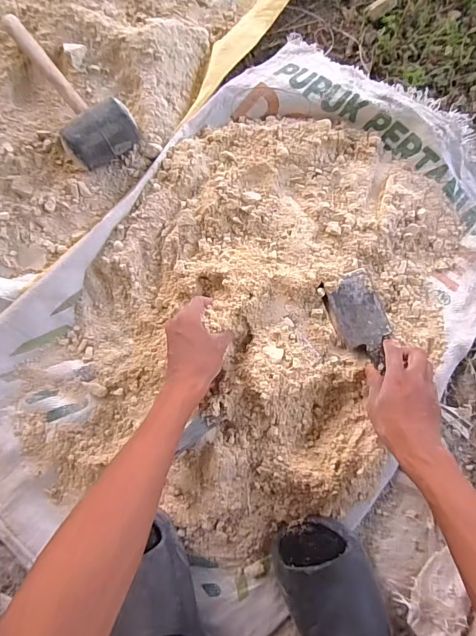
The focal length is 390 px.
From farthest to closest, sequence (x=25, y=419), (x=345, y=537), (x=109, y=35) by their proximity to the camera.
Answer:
1. (x=109, y=35)
2. (x=25, y=419)
3. (x=345, y=537)

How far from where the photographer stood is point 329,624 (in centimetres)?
42.5

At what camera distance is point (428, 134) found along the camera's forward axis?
1.766 ft

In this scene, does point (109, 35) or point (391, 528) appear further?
point (109, 35)

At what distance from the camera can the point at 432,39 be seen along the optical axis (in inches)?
23.61

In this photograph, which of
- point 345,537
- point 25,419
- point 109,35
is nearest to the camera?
point 345,537

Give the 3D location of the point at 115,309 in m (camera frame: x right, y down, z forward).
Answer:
(-0.175, -0.013, 0.550)

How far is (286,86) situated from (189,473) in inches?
22.01

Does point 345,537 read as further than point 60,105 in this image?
No

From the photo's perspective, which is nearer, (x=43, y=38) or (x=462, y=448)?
(x=462, y=448)

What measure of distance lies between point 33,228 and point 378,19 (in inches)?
25.19

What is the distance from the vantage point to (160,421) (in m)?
0.357

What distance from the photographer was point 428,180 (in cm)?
55.4

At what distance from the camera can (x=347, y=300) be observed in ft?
1.666

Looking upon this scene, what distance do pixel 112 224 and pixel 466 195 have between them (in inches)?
20.21

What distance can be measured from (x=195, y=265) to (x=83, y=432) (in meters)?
0.265

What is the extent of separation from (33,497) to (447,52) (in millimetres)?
875

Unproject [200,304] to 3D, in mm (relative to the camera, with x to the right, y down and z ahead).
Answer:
(-46, -17, 473)

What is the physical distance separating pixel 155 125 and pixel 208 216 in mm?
168

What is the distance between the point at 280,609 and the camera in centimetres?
47.5

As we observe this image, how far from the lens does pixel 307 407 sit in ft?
1.621

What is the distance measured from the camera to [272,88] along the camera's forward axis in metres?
0.567

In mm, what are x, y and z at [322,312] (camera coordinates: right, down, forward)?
(111, -8, 510)
